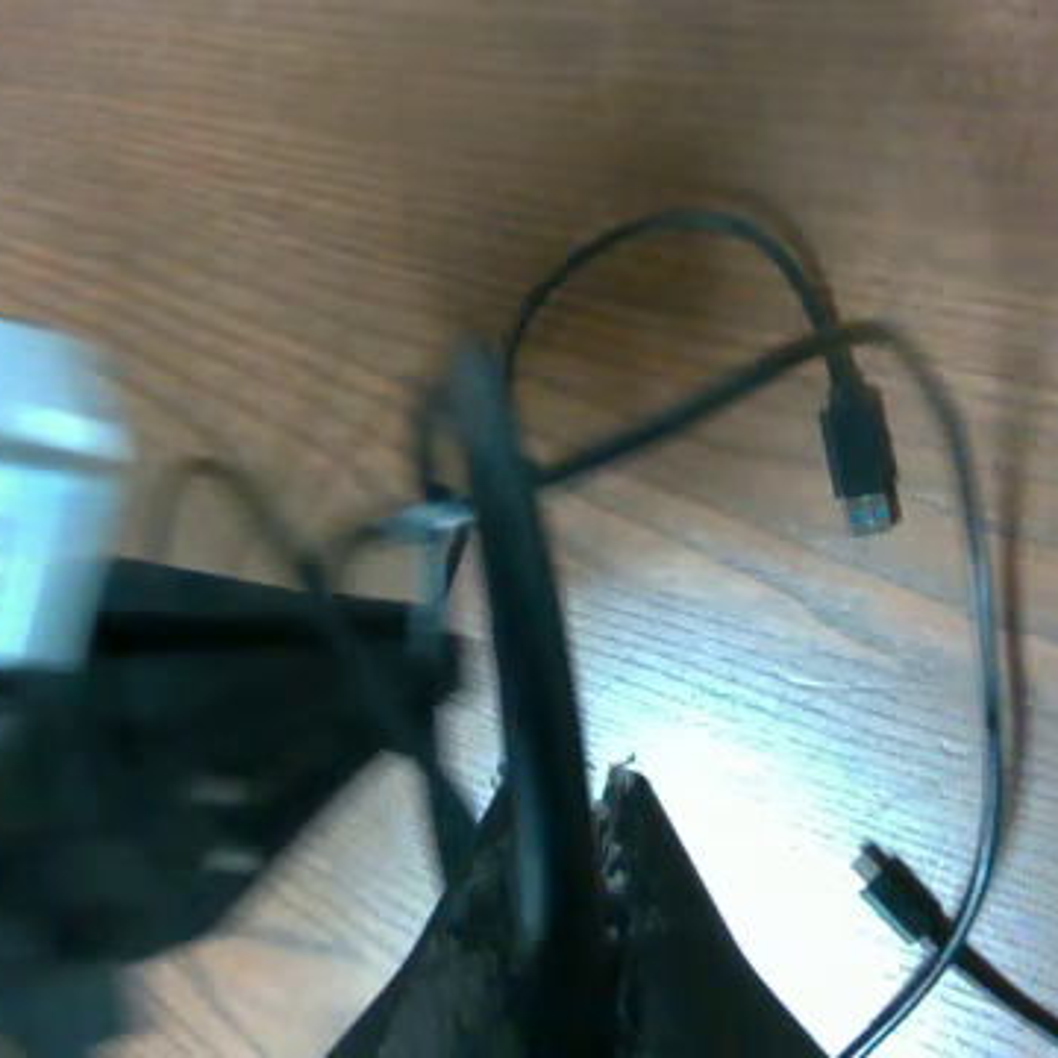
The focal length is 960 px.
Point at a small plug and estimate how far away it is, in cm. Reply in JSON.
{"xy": [856, 442], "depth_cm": 28.3}
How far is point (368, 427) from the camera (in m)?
0.37
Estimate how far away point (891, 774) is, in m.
0.29
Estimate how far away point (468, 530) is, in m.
0.35
